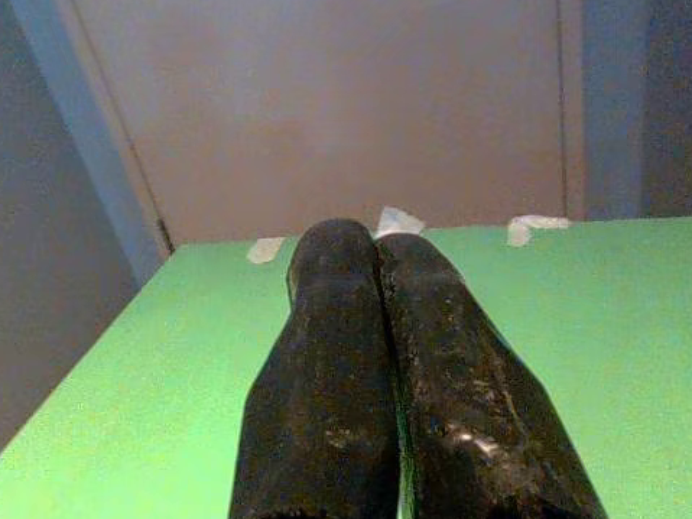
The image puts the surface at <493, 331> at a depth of 2.8 inches.
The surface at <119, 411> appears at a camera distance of 16.8 inches.
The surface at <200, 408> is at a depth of 16.3 inches.
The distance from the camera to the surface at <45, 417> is 17.3 inches.
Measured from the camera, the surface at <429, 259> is 3.4 inches away.
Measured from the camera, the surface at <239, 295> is 20.7 inches away.
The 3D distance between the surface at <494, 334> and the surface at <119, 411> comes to 16.3 inches.
